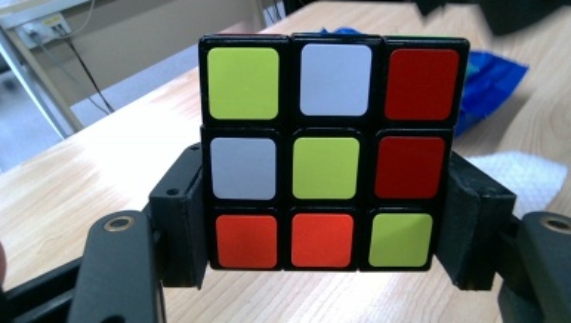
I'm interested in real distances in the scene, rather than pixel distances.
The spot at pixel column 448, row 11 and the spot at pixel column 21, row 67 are one thousand six hundred thirty millimetres apart.
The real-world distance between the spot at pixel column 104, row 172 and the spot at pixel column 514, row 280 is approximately three hundred sixty-six millimetres.
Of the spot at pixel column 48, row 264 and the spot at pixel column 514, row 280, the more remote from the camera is the spot at pixel column 48, row 264.
